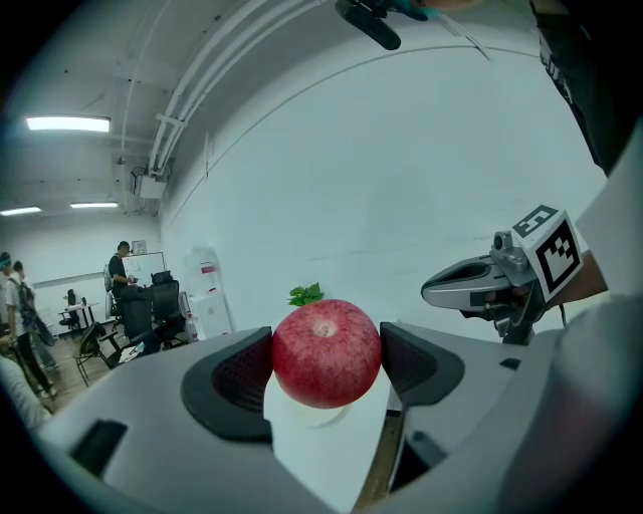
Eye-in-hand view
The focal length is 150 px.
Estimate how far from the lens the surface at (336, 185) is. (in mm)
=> The depth is 702 mm.
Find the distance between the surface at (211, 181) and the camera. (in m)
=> Depth: 1.326 m.
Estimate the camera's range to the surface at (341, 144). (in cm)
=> Estimated at 66.4 cm.
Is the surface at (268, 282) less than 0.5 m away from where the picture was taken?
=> No
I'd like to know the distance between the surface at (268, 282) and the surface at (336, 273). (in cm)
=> roughly 50.9 cm
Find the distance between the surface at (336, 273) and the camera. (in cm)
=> Somewhere near 74.5 cm.
